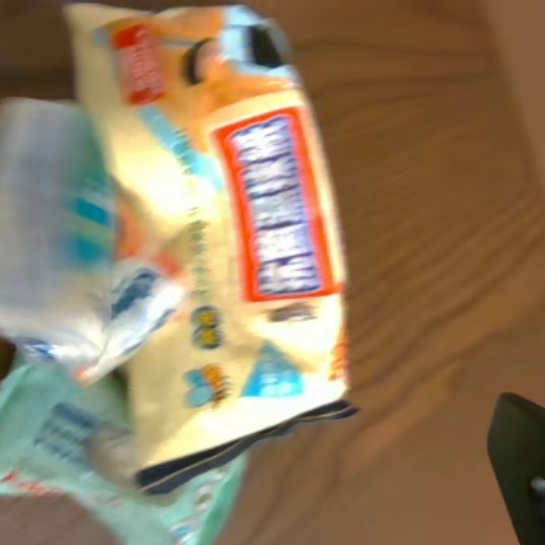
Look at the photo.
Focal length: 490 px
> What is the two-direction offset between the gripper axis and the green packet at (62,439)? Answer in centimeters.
left by 6.1, down by 6.2
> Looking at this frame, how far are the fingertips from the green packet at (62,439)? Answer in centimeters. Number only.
11.0
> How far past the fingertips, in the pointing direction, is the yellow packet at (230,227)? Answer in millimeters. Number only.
136
